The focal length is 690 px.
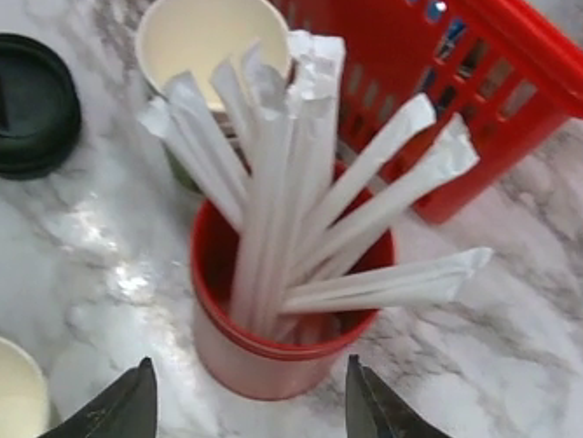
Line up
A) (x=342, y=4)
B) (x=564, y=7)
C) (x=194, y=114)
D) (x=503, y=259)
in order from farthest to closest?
1. (x=503, y=259)
2. (x=342, y=4)
3. (x=564, y=7)
4. (x=194, y=114)

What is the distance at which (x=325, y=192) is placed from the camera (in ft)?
1.170

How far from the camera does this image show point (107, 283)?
0.480 meters

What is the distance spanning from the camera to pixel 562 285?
52.3 cm

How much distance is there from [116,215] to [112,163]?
0.142ft

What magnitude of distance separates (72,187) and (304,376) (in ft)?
0.762

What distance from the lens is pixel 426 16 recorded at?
1.204 ft

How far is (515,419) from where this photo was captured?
1.558 feet

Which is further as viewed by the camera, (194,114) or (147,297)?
(147,297)

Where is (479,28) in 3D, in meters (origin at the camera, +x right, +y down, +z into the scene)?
(0.086, -0.087, 0.326)

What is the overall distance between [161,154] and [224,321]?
230 mm

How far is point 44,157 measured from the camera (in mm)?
477

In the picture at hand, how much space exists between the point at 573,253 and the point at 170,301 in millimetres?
311

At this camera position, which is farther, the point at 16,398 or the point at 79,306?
the point at 79,306

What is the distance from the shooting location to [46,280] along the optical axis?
0.476 metres

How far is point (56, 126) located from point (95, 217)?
0.226ft

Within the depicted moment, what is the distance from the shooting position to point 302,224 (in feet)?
1.180

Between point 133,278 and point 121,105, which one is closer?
point 133,278

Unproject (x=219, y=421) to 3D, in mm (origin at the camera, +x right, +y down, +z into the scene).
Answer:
(-49, 136, 450)

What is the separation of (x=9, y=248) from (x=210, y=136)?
9.33 inches

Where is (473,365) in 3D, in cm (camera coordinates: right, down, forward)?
(13.1, 10.6, 48.8)

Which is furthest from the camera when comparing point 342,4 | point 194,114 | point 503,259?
point 503,259

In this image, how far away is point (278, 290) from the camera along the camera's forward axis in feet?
1.262
